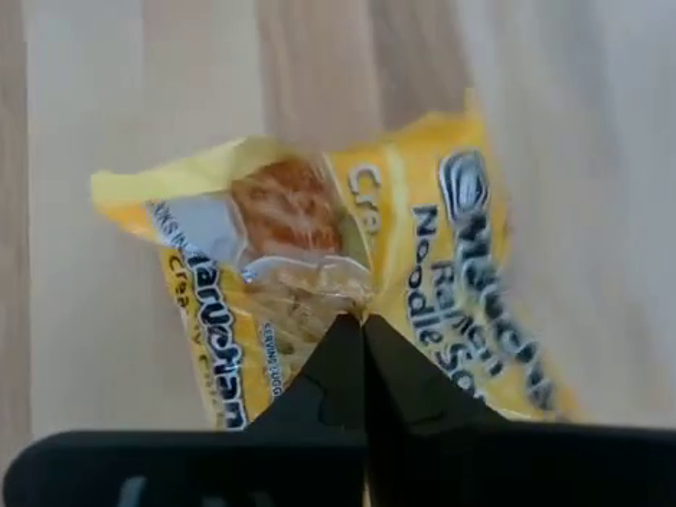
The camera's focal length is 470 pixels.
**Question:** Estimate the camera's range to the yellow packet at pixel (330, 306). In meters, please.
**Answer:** Looks like 0.117 m.

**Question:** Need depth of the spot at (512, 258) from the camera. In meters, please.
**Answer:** That's 0.168 m.

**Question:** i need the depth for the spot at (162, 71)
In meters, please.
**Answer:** 0.169 m from the camera.

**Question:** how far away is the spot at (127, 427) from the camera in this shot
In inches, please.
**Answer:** The camera is 5.9 in from the spot at (127, 427).

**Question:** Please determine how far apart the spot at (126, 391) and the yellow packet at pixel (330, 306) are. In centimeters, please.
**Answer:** Roughly 8.4 cm.

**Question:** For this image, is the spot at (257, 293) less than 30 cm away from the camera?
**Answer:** yes

